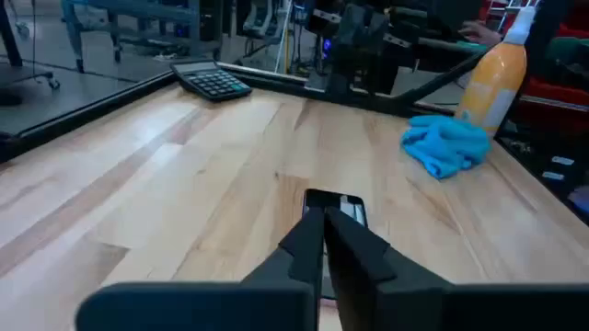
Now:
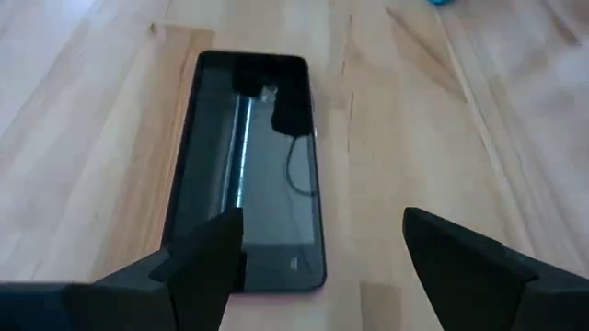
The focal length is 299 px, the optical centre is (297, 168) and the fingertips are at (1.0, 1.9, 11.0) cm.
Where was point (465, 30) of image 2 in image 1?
[458, 197]
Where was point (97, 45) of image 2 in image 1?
[248, 182]
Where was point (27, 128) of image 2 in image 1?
[216, 221]
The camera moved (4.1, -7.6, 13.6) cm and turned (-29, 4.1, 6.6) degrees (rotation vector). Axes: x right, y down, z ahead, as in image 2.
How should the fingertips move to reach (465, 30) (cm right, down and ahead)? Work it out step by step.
Same point in image 1: (458, 197)
Lens distortion: small
Without the rotation = (458, 197) rotated by (29, -4.1, -6.6) degrees = (439, 21)
Disparity in x = 439 - 465 = -26 px
Pixels from centre = 439 - 297 = 142 px
Depth = (focal length × move right - pixels from centre × move ahead) / disparity = (299 × 4.1 - 142 × 13.6) / (-26) = (1225.9 - 1931.2) / (-26) = -705.3 / (-26) = 27.1 cm
Right of the camera ≈ 15.4 cm
Down from the camera ≈ -12.7 cm
Offset = (right, down, depth) - fingertips = (15.4, -12.7, 27.1) - (1.0, 1.9, 11.0) = (14.4, -14.6, 16.1) cm
Would the fingertips close on that exact spot? no
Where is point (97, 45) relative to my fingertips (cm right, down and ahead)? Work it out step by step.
Same point in image 1: (248, 182)
Lens distortion: small
Without the rotation = (248, 182) rotated by (29, -4.1, -6.6) degrees = (211, 27)
Disparity in x = 211 - 97 = 114 px
Pixels from centre = 211 - 297 = -86 px
Depth = (focal length × move right - pixels from centre × move ahead) / disparity = (299 × 4.1 - (-86) × 13.6) / 114 = (1225.9 - (-1169.6)) / 114 = 2395.5 / 114 = 21.0 cm
Right of the camera ≈ -14.2 cm
Down from the camera ≈ -8.8 cm
Offset = (right, down, depth) - fingertips = (-14.2, -8.8, 21.0) - (1.0, 1.9, 11.0) = (-15.2, -10.7, 10.0) cm
Would the fingertips close on that exact spot? no
